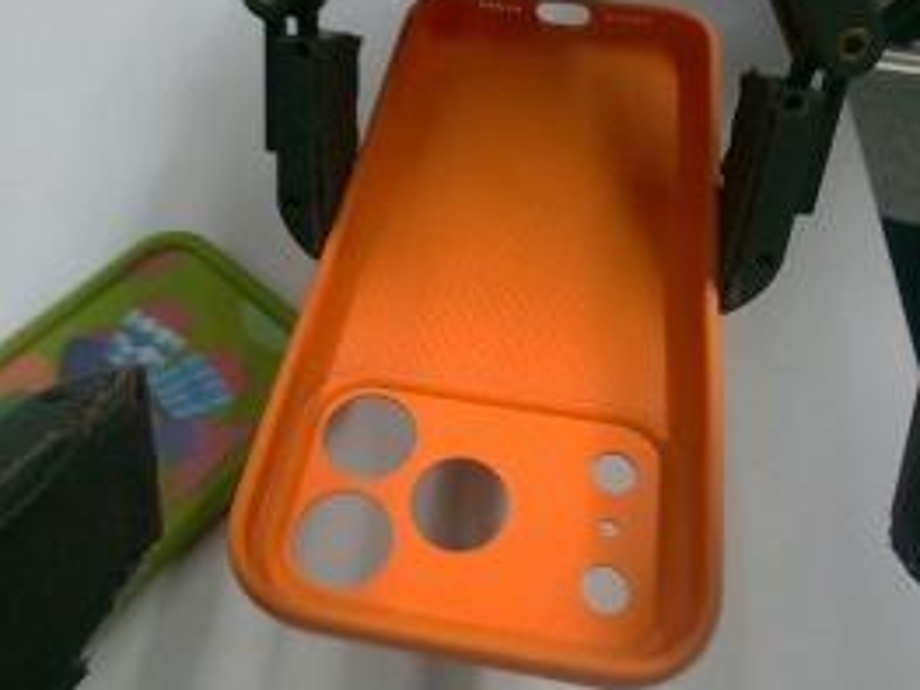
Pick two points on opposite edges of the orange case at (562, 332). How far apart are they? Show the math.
Physical size ≈ 7.4 cm
Endpoints: (315, 286), (717, 362)
Apparent size = √((717 − 315)² + (362 − 286)²) = 409 px
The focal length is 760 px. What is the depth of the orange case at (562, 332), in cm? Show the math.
Distance = focal length × physical size ÷ apparent size = 760 × 7.4 ÷ 409 = 13.8 cm
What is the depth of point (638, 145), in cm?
17.0
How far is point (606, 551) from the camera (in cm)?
12.4
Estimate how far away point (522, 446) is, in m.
0.13
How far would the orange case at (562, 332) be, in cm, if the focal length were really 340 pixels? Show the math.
Distance = focal length × physical size ÷ apparent size = 340 × 7.4 ÷ 409 = 6.2 cm
